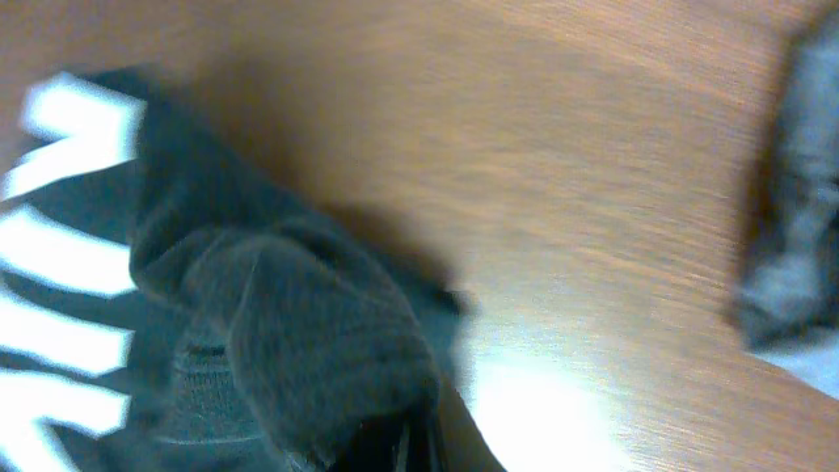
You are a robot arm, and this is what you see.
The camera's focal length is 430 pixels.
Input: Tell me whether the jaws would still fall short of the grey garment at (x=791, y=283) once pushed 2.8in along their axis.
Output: yes
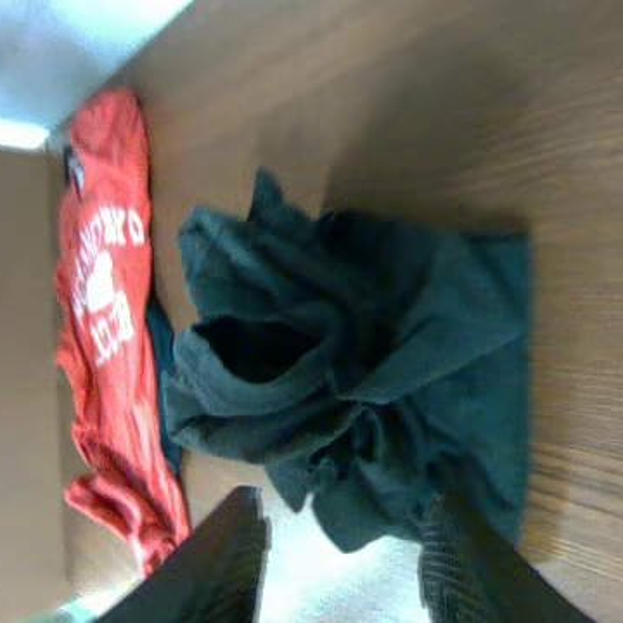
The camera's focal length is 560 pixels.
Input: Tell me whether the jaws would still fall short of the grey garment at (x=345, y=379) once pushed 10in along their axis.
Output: no
